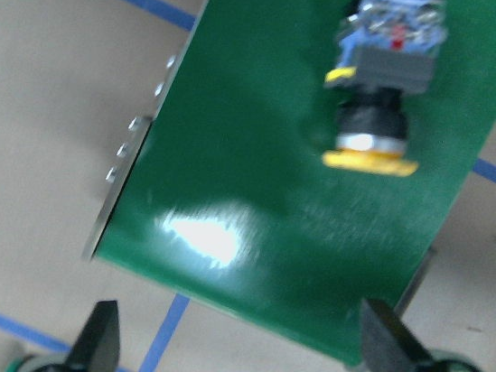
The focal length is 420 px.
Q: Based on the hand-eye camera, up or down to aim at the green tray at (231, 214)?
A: Up
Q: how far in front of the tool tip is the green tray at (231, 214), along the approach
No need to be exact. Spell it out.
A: Forty-eight millimetres
